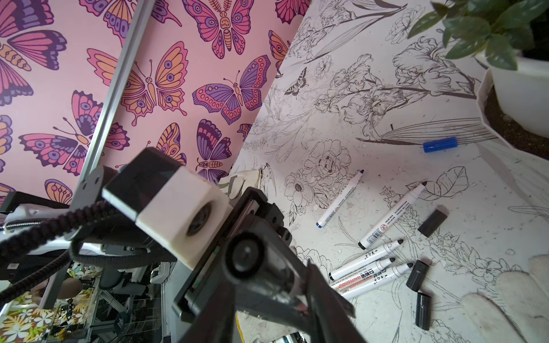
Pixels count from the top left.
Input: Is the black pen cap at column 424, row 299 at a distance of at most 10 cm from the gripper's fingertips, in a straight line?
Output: No
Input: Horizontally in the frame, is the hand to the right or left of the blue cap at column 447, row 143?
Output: Left
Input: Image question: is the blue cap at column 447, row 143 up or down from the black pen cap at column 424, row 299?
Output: Up
